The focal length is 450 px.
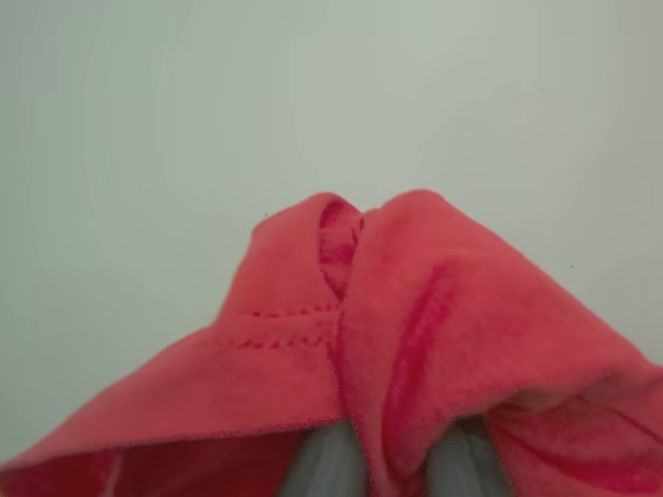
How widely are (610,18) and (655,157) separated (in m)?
0.23

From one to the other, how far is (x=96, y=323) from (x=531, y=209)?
69.7 cm

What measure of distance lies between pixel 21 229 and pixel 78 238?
0.07m

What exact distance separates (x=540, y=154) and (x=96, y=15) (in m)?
0.66

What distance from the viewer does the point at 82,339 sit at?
2.329ft

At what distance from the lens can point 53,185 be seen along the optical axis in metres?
0.68

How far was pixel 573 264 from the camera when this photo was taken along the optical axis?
28.06 inches

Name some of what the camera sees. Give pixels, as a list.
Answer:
- cloth [406,329]

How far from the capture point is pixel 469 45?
675 millimetres

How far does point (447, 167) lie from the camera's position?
69.9 centimetres

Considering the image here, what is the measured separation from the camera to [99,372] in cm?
71.7

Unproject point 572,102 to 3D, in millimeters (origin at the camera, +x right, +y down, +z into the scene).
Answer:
(387, -239, 681)

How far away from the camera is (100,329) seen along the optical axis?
70.9cm

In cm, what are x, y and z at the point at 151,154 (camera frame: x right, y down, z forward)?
(-24.9, -13.0, 68.2)

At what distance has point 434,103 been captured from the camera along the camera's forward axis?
0.69 metres
